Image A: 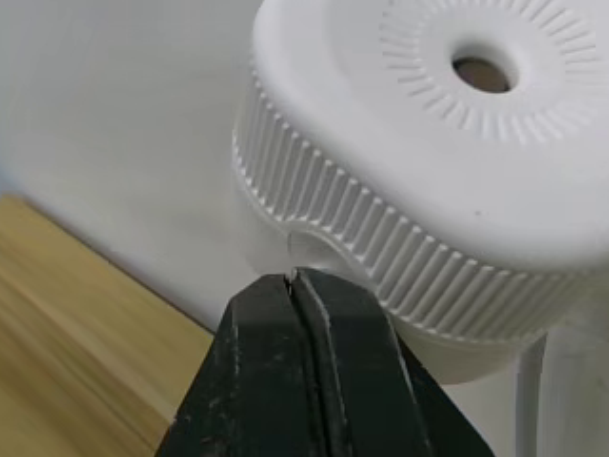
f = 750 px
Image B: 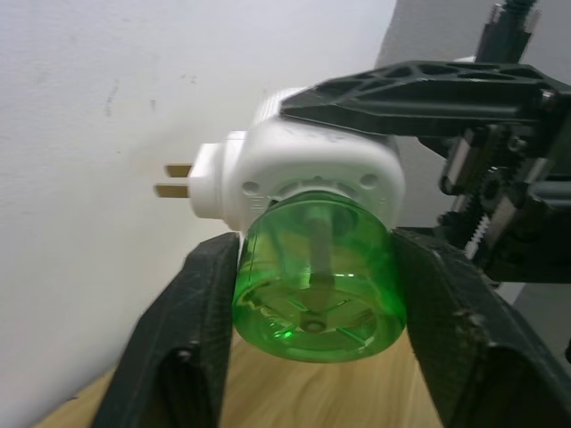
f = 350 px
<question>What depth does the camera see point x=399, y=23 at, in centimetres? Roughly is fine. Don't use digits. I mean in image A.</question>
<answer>Ten centimetres.</answer>
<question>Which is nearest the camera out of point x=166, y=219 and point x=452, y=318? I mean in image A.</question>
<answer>Point x=452, y=318.</answer>
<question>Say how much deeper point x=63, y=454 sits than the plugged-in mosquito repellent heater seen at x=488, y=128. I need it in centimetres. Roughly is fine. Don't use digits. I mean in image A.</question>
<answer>Twenty-seven centimetres.</answer>
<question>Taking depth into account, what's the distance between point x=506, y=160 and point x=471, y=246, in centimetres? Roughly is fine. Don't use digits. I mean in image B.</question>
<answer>Four centimetres.</answer>
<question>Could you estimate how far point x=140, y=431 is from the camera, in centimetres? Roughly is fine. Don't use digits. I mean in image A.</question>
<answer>Thirty-seven centimetres.</answer>
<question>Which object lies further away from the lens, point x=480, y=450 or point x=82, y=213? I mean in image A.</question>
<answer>Point x=82, y=213.</answer>
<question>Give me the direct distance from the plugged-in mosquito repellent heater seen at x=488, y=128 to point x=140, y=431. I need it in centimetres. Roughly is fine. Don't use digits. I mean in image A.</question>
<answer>Thirty-two centimetres.</answer>
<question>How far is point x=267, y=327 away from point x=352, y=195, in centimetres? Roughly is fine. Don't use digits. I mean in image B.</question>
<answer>Four centimetres.</answer>
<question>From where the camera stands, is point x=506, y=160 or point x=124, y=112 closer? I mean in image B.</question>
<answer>Point x=506, y=160.</answer>
